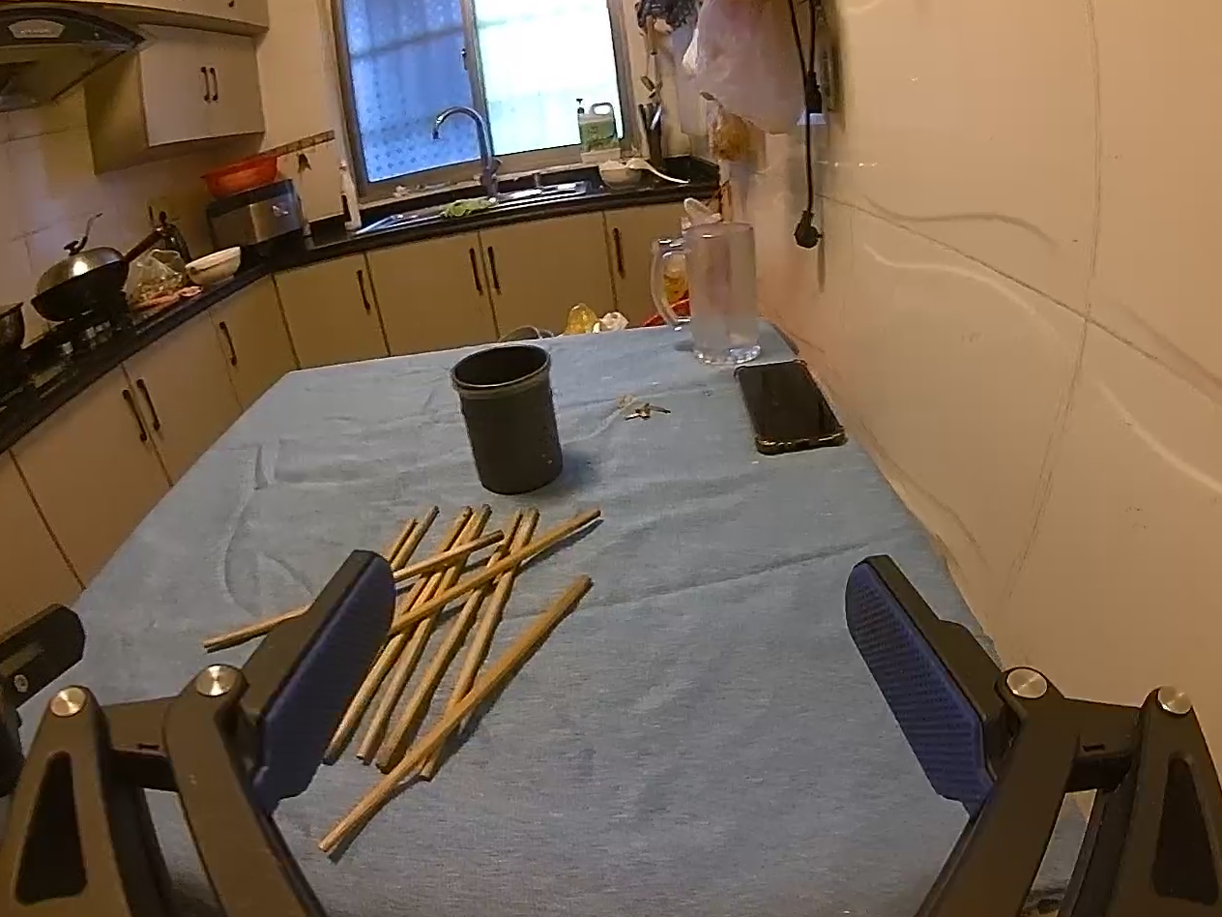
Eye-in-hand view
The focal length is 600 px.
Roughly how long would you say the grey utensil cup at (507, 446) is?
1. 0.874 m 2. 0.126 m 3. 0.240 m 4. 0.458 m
2. 0.126 m
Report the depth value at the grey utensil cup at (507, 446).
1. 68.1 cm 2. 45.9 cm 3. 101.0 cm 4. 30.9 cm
2. 45.9 cm
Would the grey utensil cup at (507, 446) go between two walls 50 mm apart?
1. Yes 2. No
2. No
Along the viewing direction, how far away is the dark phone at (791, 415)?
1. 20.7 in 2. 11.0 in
1. 20.7 in
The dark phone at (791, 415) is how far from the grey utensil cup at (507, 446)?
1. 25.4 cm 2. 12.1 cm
1. 25.4 cm
